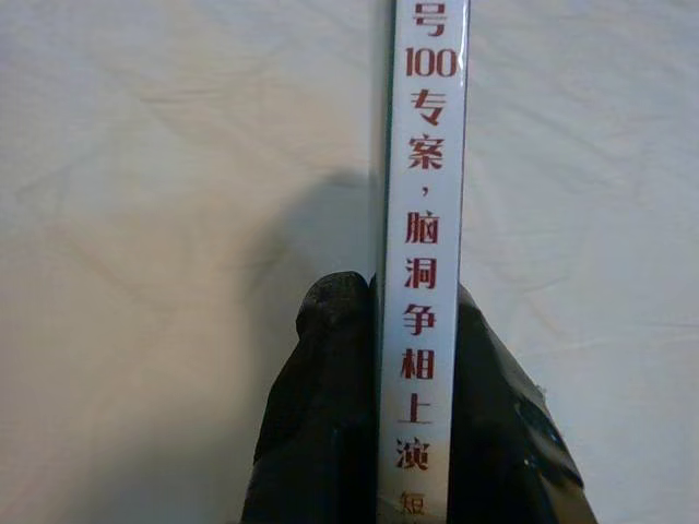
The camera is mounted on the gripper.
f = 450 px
the depth at the point at (170, 235)?
(1) 18.3 cm
(2) 4.4 cm
(3) 7.1 cm
(4) 11.4 cm
(1) 18.3 cm
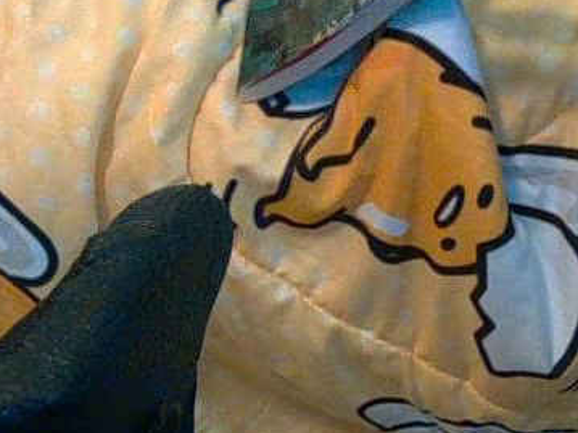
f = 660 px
the depth at the point at (337, 408)?
(1) 10.3 cm
(2) 21.6 cm
(3) 45.2 cm
(3) 45.2 cm
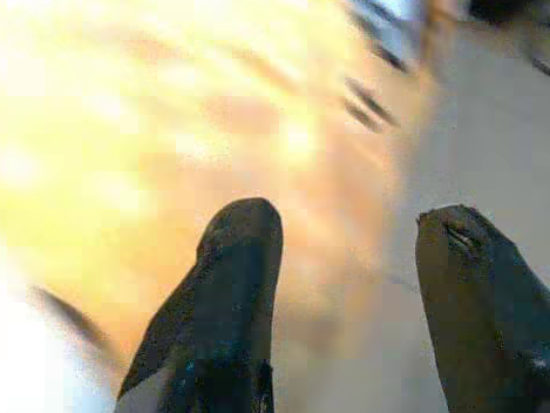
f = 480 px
the depth at the point at (119, 40)?
(1) 31.6 cm
(2) 15.9 cm
(3) 62.9 cm
(2) 15.9 cm
